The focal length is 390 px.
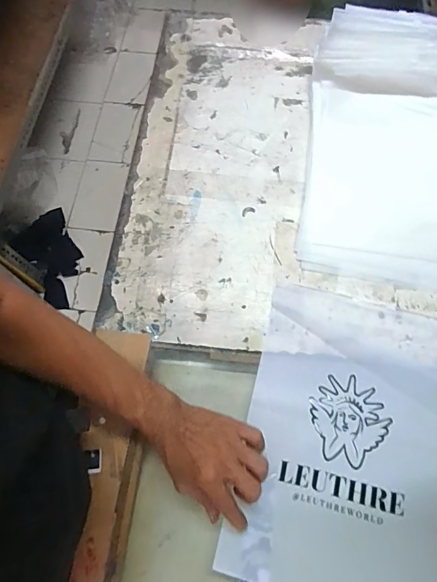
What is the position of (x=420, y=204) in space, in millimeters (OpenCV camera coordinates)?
(302, -130, 562)

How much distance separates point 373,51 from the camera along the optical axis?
56.4 centimetres

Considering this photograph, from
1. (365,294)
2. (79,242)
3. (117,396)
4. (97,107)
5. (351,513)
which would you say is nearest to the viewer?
(117,396)

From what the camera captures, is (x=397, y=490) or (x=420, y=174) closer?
(x=397, y=490)

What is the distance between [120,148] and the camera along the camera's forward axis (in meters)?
1.540

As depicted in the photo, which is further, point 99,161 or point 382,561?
point 99,161

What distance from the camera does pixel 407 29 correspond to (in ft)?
1.815

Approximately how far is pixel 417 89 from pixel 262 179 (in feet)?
0.939

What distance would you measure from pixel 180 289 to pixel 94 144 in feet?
4.049

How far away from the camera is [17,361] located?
1.307 feet

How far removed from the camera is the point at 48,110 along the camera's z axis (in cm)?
154.7

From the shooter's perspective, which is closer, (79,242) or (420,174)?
(420,174)

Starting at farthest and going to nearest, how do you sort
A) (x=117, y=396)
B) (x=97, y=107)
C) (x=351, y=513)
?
(x=97, y=107), (x=351, y=513), (x=117, y=396)

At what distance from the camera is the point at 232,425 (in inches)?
18.32

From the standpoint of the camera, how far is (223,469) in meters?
0.439

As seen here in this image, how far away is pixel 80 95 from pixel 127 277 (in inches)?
53.88

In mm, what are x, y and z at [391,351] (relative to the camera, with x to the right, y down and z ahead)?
(231, 77, 532)

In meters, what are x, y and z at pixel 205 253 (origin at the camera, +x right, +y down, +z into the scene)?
(-0.019, -0.058, 0.581)

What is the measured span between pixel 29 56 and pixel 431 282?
1272mm

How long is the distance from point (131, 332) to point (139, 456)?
152mm

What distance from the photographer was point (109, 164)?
1.509 meters

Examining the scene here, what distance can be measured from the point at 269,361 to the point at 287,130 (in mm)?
384

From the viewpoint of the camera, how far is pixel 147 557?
527mm
